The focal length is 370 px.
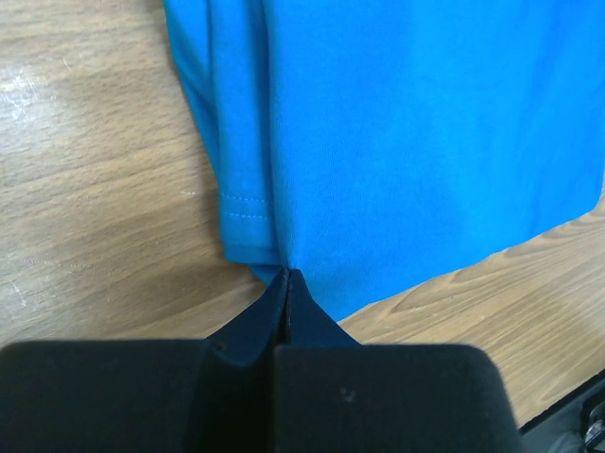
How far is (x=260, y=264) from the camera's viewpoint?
153 mm

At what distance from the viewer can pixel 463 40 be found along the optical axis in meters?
0.158

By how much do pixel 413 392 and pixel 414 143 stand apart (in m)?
0.144

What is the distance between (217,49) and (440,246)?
134mm

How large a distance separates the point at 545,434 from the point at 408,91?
0.367m

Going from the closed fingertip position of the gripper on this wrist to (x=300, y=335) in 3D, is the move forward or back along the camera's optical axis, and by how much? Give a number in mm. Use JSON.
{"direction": "back", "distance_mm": 68}

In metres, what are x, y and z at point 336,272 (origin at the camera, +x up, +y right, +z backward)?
(-0.017, 0.013, -0.157)

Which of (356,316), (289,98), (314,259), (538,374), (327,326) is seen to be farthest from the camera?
(538,374)

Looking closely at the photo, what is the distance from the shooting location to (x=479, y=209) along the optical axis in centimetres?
19.1

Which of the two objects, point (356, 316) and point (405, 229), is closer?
point (405, 229)

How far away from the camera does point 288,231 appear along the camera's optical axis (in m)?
0.142

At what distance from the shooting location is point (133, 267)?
0.469 feet

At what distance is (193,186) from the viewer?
143 millimetres

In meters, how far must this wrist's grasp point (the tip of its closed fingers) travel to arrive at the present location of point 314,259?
0.013

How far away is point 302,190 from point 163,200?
0.053 m

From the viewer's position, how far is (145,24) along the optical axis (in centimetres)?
12.1

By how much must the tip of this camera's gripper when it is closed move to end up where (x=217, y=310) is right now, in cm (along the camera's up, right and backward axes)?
(-1.7, -3.2, -1.4)

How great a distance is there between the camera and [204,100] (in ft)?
0.428

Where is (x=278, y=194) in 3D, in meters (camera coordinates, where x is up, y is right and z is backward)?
(0.014, -0.010, -0.139)

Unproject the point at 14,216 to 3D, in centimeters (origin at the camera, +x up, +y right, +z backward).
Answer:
(0.5, -9.7, -12.2)

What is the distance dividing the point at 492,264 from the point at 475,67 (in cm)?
12.6

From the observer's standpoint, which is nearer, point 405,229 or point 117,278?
point 117,278

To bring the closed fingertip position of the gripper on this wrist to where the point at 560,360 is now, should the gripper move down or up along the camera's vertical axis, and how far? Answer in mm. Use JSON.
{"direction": "down", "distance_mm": 92}

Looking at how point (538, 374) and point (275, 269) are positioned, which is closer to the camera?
point (275, 269)

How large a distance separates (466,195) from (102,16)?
16.6 centimetres

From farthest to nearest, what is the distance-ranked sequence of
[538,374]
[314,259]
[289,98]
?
[538,374]
[314,259]
[289,98]

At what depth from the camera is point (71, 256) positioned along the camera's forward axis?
13.3 centimetres
